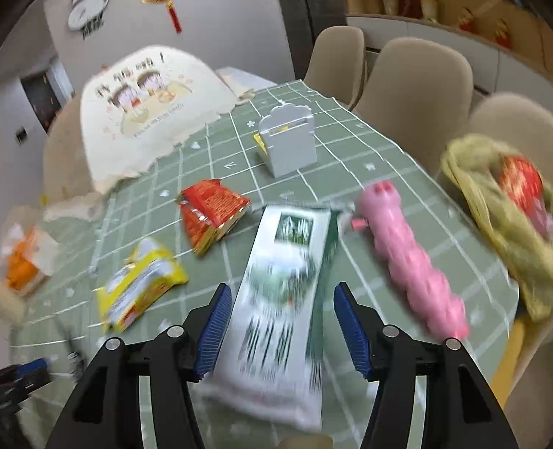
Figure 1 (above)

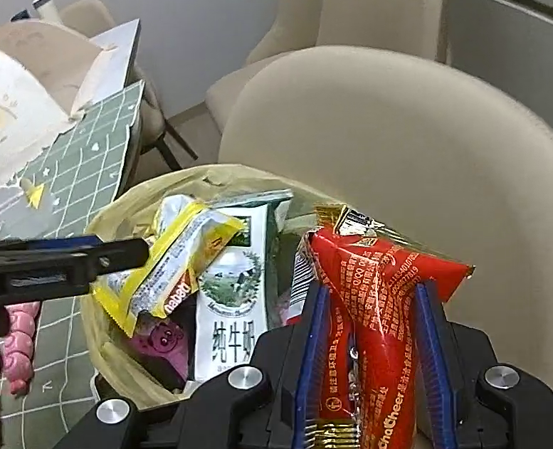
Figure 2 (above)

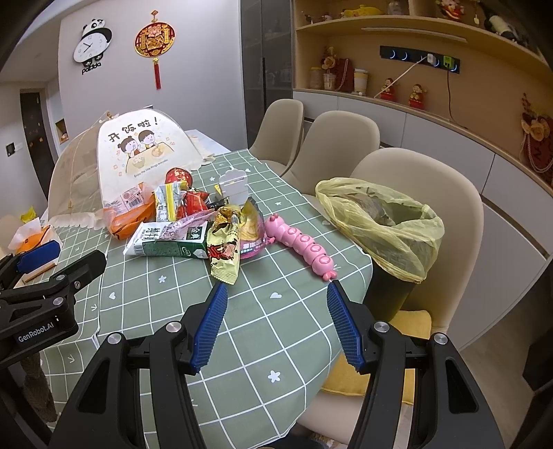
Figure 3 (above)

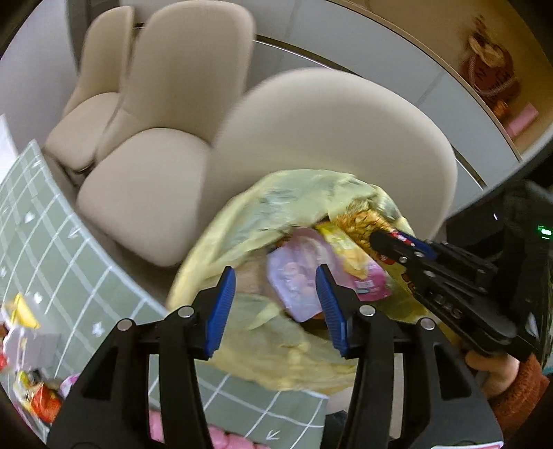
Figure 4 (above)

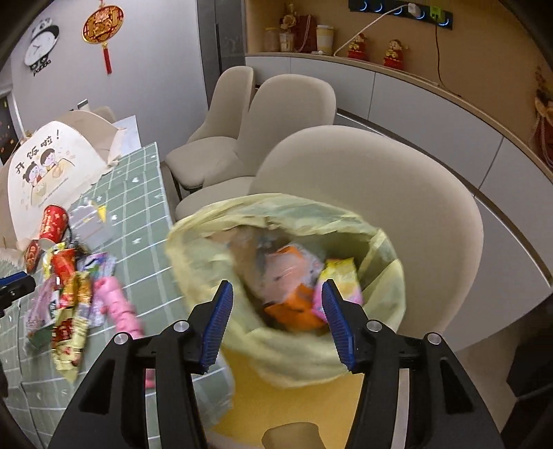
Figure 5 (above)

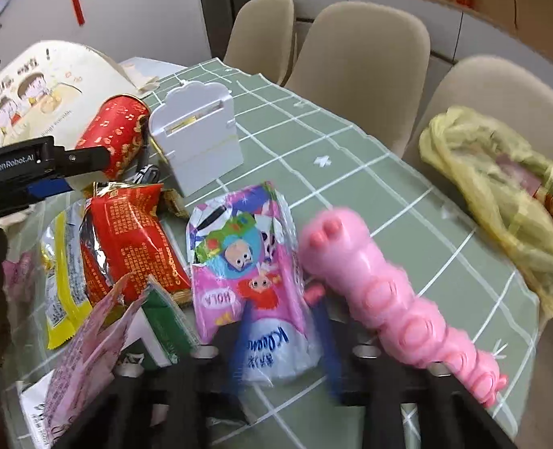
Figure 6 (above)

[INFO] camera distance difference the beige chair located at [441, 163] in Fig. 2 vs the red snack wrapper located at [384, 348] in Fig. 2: 14.2cm
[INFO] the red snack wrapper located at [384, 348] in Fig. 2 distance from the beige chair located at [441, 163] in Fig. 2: 17.4cm
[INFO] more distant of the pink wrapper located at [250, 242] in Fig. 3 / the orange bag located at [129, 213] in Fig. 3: the orange bag
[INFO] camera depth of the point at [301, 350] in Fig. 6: 10.6cm
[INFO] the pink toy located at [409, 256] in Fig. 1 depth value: 14.2cm
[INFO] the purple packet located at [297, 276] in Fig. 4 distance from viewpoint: 19.0cm
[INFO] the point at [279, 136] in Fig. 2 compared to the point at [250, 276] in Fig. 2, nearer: the point at [250, 276] in Fig. 2
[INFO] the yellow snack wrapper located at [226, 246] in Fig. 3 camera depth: 28.6cm
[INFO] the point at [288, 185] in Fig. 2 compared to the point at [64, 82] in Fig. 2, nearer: the point at [288, 185] in Fig. 2
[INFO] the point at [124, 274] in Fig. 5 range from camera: 24.1cm
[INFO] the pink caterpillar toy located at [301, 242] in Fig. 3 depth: 32.4cm
